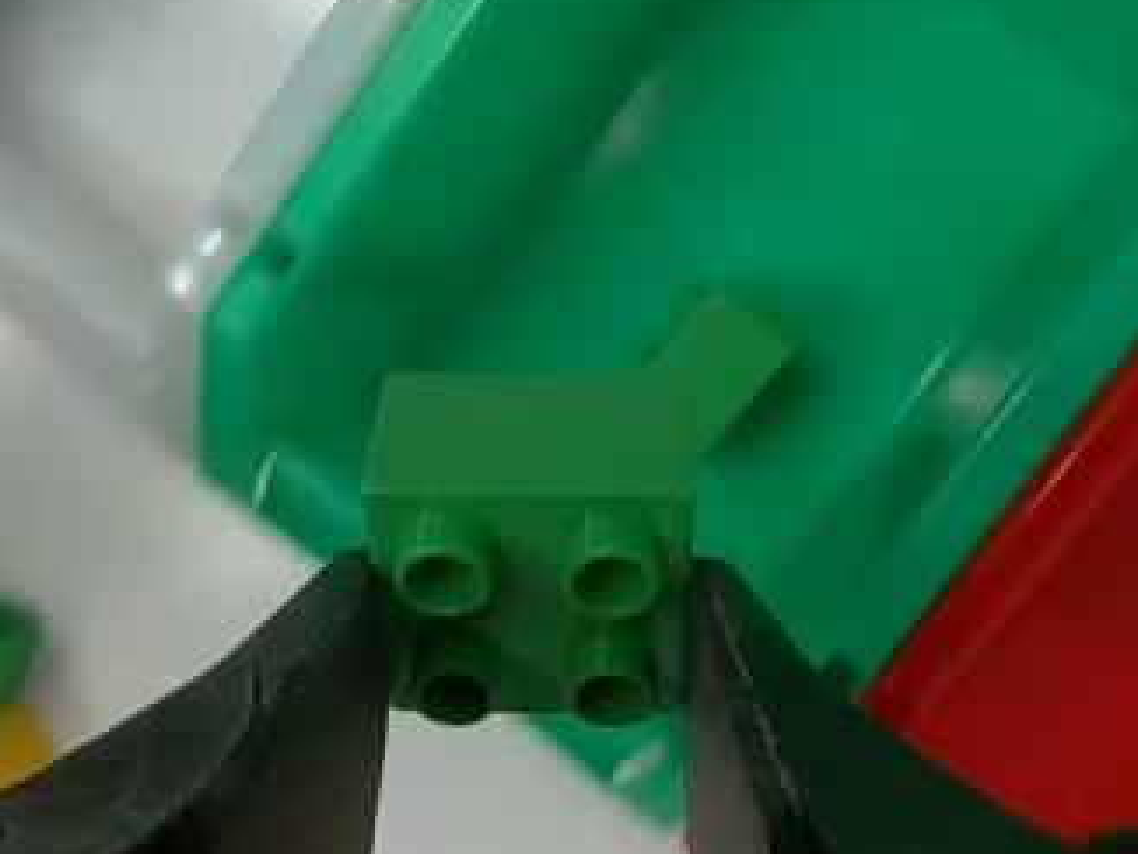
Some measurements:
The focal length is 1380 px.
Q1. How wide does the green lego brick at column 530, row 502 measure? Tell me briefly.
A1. Looks like 31mm.

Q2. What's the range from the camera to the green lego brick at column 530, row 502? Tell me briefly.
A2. 130mm from the camera.

